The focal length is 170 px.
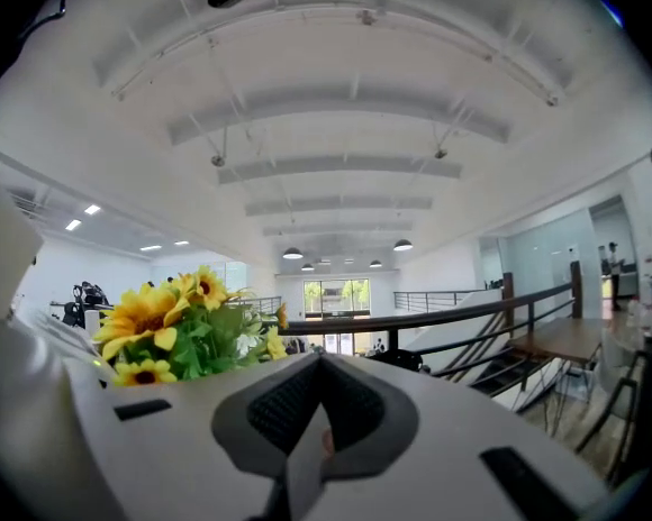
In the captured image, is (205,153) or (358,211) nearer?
(205,153)

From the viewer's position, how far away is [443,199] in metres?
3.87

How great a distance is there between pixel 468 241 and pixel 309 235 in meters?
4.85

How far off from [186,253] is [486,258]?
943.0 cm

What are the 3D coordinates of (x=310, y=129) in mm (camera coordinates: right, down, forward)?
(-240, -2072, 2341)

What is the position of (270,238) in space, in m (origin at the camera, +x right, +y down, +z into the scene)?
(-2.101, -0.837, 6.273)

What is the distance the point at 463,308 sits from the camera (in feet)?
2.87

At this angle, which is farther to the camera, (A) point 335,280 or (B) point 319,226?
(A) point 335,280

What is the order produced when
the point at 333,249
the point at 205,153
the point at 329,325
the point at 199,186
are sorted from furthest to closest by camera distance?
the point at 333,249
the point at 199,186
the point at 205,153
the point at 329,325

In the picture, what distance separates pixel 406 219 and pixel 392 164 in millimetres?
2535

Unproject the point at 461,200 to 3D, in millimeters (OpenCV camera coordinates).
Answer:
(3117, -1426, 3241)

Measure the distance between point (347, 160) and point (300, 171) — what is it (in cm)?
95.4

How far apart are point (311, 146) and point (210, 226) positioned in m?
2.60

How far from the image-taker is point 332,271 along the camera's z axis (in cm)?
723.6

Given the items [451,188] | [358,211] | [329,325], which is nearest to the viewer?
[329,325]

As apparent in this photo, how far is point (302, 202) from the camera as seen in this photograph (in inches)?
177.11

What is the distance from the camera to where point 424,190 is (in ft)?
12.57

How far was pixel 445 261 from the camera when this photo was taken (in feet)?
13.98

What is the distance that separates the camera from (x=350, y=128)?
2319 millimetres

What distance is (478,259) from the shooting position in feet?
10.84

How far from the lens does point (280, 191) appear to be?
3967 mm

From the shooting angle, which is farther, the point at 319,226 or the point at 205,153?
the point at 319,226

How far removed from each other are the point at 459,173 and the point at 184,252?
827.6 cm
